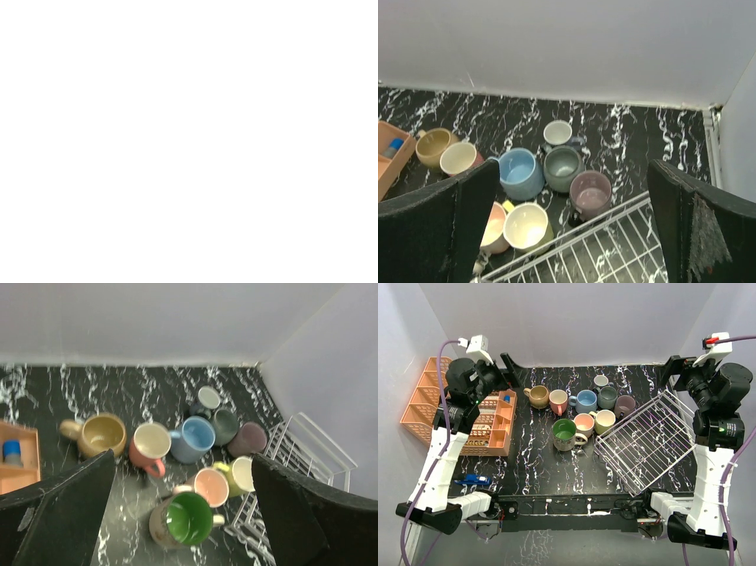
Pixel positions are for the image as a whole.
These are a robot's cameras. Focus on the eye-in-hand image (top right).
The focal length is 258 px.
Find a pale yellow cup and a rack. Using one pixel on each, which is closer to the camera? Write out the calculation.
Pale yellow cup: at (528, 227), depth ≈ 47.2 cm
Rack: at (600, 253), depth ≈ 53.8 cm
Comparison: 47.2 < 53.8
Closer to the camera: pale yellow cup
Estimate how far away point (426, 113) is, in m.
0.80
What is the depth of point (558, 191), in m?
0.59
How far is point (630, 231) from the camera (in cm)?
56.1
